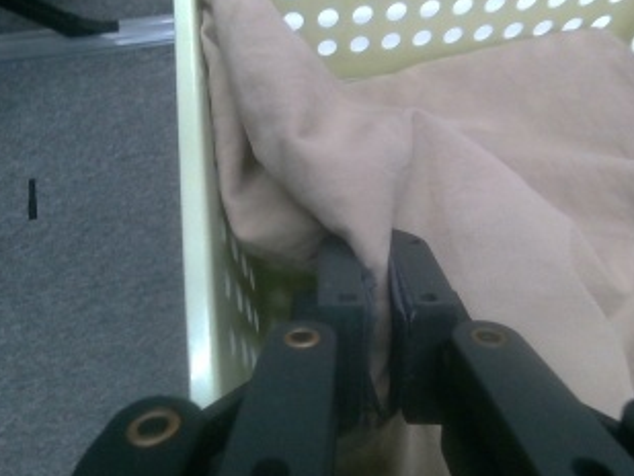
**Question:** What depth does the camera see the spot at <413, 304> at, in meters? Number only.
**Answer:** 0.077

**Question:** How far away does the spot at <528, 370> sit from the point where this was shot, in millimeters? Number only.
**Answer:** 63

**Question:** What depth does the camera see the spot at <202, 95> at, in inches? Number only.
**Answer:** 4.0

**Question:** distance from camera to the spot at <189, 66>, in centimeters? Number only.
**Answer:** 10.0

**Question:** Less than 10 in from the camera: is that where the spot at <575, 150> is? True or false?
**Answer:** true

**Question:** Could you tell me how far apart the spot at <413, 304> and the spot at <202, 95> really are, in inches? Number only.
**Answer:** 2.6

